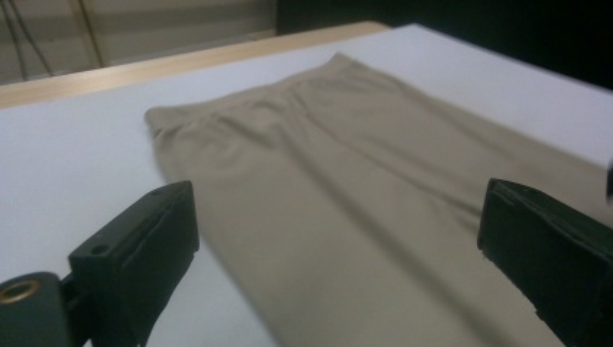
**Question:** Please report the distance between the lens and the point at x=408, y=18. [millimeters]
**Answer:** 1180 millimeters

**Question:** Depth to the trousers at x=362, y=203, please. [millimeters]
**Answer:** 231 millimeters

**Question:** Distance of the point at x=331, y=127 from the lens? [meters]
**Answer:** 0.301 meters

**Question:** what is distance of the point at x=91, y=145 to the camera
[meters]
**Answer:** 0.246 meters

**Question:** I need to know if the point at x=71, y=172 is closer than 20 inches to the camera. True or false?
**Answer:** true

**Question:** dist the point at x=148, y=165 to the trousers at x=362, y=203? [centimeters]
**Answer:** 16.3 centimeters

